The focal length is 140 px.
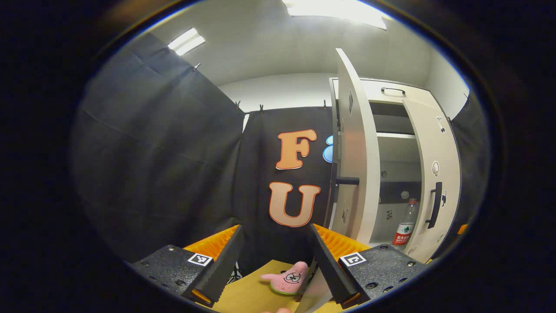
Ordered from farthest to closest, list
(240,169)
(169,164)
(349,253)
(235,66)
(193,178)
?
(235,66) → (240,169) → (193,178) → (169,164) → (349,253)

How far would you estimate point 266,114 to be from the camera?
114.9 centimetres

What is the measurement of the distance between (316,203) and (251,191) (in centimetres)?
44.5

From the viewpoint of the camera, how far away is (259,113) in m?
1.186

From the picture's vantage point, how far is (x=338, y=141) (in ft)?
1.308

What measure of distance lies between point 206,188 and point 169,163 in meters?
0.289

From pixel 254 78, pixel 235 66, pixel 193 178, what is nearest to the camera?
pixel 193 178

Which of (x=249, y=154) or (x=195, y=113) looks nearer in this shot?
(x=195, y=113)

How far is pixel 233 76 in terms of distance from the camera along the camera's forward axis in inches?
76.36

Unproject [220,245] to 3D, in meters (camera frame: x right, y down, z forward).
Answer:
(-0.049, 0.085, 0.090)

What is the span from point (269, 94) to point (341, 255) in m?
1.977

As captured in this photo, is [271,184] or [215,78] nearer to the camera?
[271,184]

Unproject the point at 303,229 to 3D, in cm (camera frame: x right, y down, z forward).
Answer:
(16.8, 50.3, 75.5)

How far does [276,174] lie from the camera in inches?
36.34

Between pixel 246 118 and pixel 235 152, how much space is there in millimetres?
423

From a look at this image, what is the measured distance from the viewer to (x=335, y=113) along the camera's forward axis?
1.370 ft

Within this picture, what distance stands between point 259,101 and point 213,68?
1.169 m

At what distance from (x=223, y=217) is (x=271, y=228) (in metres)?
0.333

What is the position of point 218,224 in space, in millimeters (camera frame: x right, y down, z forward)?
(-369, 475, 727)

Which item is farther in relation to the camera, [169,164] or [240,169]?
[240,169]

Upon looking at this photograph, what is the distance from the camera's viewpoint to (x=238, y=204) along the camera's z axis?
900 millimetres

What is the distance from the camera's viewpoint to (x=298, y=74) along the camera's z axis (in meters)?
1.676

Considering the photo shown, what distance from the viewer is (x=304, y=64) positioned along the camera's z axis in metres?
1.514
